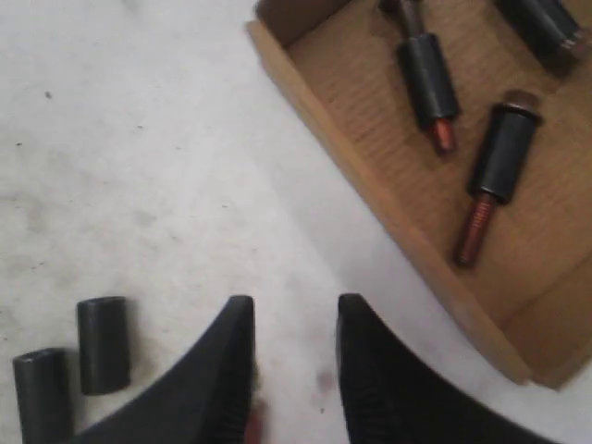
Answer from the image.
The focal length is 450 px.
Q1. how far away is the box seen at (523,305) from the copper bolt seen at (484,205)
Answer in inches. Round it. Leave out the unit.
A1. 2

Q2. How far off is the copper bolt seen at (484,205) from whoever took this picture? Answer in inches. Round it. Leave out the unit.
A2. 7

